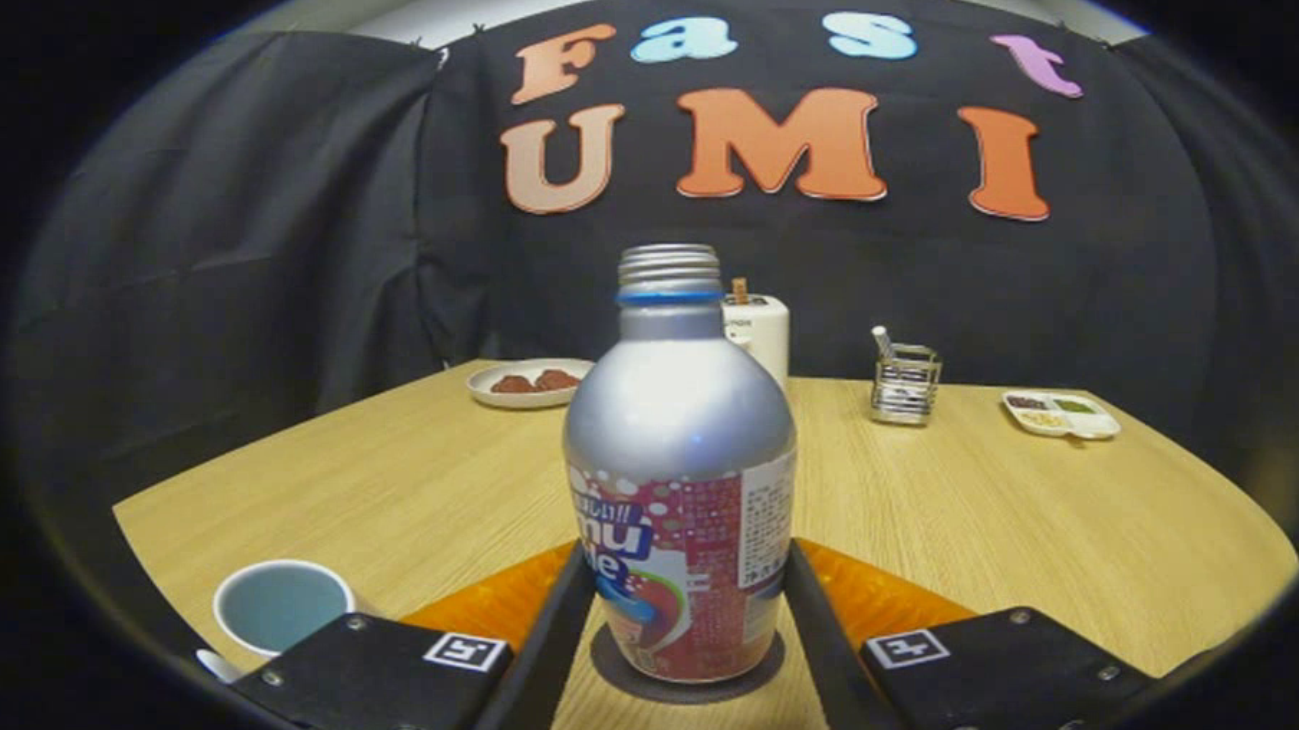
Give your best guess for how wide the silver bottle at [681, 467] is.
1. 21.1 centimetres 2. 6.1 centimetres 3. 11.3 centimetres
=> 2. 6.1 centimetres
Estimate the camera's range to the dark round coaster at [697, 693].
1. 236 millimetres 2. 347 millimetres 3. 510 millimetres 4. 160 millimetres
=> 4. 160 millimetres
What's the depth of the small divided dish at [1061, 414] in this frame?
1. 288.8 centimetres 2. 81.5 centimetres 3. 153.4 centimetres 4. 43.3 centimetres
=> 4. 43.3 centimetres
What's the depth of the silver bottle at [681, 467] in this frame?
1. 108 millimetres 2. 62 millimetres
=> 1. 108 millimetres
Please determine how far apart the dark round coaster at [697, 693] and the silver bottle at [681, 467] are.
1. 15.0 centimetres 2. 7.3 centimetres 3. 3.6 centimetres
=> 1. 15.0 centimetres
